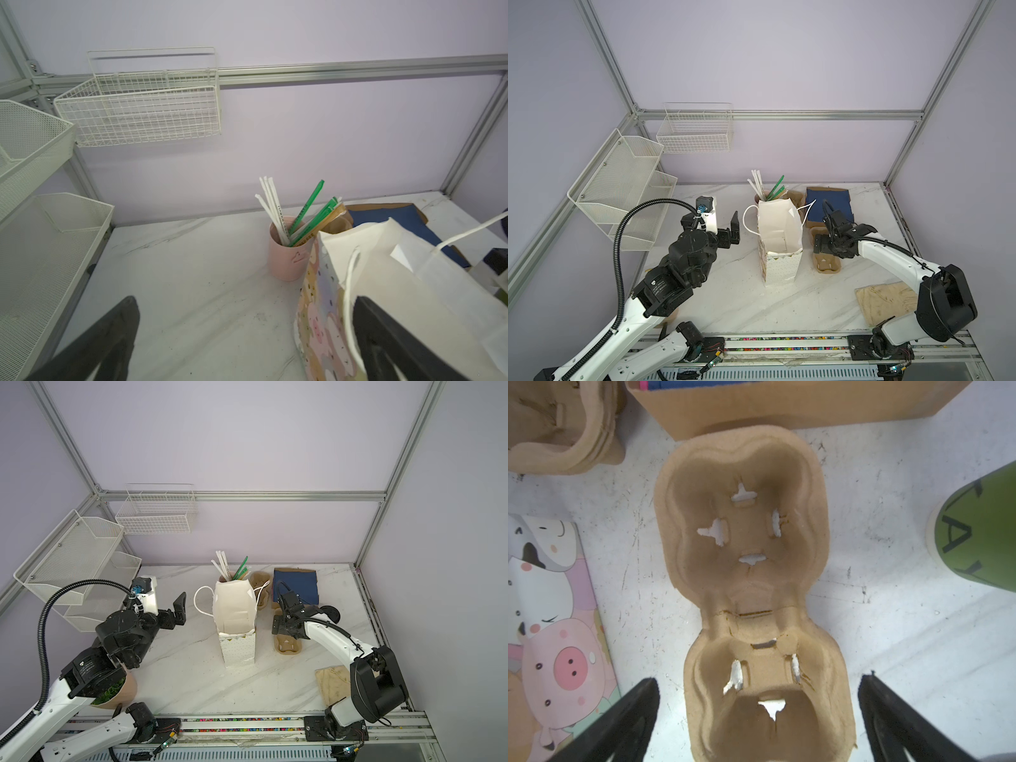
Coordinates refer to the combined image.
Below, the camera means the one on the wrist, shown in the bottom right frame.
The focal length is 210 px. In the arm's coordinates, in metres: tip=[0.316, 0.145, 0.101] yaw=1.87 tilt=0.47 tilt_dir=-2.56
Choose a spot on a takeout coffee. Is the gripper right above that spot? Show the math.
Takeout coffee: pixel (1002, 530)
Where the gripper would land: (763, 645)
Gap right in the image ~ 0.115 m
Gap up in the image ~ 0.065 m
Image right, in the arm's axes = (cos(yaw), sin(yaw)) = (cos(1.87), sin(1.87)) = (-0.295, 0.956)
Image up, in the arm's axes = (-sin(yaw), cos(yaw)) = (-0.956, -0.295)
Move = gap right * image right + gap up * image up = 0.115 * (-0.295, 0.956) + 0.065 * (-0.956, -0.295) = (-0.096, 0.091) m
New position = tip + move = (0.316, 0.145) + (-0.096, 0.091) = (0.220, 0.236) m
Length of the move = sqrt((-0.096)**2 + 0.091**2) = 0.132 m
Lined up (within 0.02 m)? 0.132 >= 0.02, so no
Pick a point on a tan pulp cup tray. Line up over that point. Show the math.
Tan pulp cup tray: pixel (745, 546)
Where the gripper would land: (763, 645)
Gap right in the image ~ -0.019 m
Gap up in the image ~ 0.064 m
Image right, in the arm's axes = (cos(yaw), sin(yaw)) = (cos(1.87), sin(1.87)) = (-0.295, 0.956)
Image up, in the arm's axes = (-sin(yaw), cos(yaw)) = (-0.956, -0.295)
Move = gap right * image right + gap up * image up = -0.019 * (-0.295, 0.956) + 0.064 * (-0.956, -0.295) = (-0.056, -0.037) m
New position = tip + move = (0.316, 0.145) + (-0.056, -0.037) = (0.260, 0.108) m
Length of the move = sqrt((-0.056)**2 + (-0.037)**2) = 0.067 m
Lined up already (within 0.02 m)? 0.067 >= 0.02, so no
